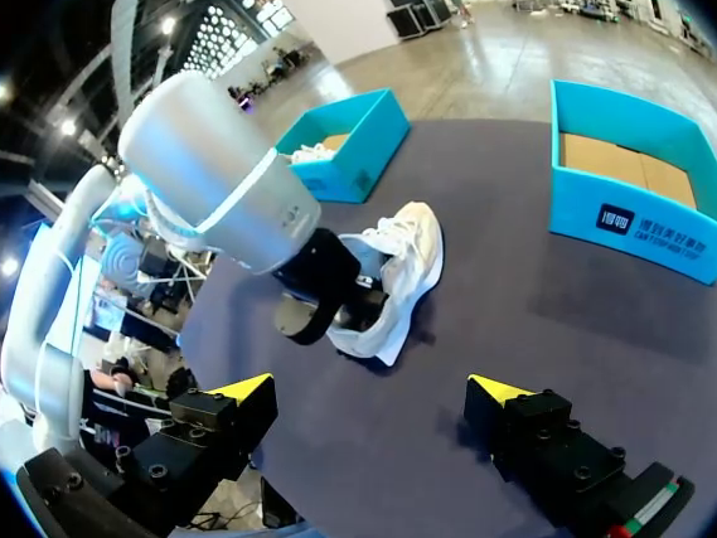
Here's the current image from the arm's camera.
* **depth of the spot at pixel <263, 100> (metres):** 5.85
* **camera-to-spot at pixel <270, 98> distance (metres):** 5.56
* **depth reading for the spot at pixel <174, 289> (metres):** 2.79
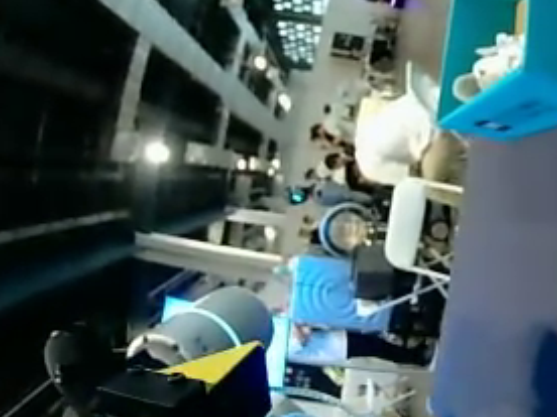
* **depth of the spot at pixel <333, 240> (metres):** 3.43
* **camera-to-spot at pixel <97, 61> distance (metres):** 5.50
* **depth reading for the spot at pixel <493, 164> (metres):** 0.74
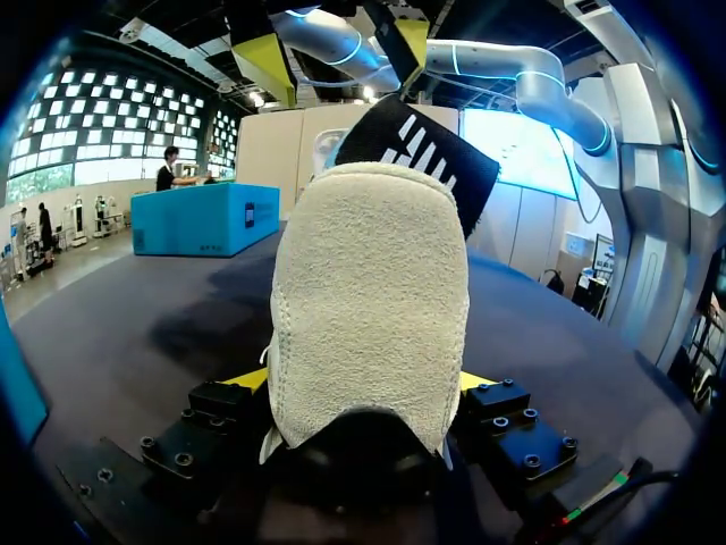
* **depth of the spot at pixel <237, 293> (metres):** 0.27
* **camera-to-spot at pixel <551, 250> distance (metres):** 2.13
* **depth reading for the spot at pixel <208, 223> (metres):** 0.38
